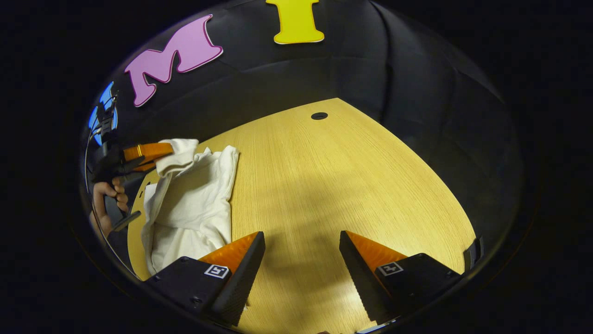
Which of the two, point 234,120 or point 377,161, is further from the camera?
point 234,120

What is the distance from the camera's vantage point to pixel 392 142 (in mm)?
299

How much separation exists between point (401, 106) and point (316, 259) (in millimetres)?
614

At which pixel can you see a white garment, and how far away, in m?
(194, 194), 0.310 m

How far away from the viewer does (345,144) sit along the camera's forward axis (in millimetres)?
330

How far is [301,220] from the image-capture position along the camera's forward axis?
226 millimetres

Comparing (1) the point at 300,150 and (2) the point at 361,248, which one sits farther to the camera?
(1) the point at 300,150

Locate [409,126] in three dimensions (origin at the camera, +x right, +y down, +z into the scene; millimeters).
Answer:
(443, -197, 443)

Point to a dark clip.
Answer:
(470, 253)

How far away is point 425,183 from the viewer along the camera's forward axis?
20.6cm

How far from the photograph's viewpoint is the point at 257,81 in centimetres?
39.7

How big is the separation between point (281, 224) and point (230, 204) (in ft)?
0.423

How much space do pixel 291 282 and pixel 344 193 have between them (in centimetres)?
18.6

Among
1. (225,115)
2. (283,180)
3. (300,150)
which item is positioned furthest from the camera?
(225,115)

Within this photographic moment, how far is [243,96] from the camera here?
0.431 metres

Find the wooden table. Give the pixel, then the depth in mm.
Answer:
(333,176), 275 mm

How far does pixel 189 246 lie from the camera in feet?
0.709

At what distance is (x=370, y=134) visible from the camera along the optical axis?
337 mm

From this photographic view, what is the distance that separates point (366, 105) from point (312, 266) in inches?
25.95

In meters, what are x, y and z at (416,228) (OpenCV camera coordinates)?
(0.186, 0.103, 0.160)
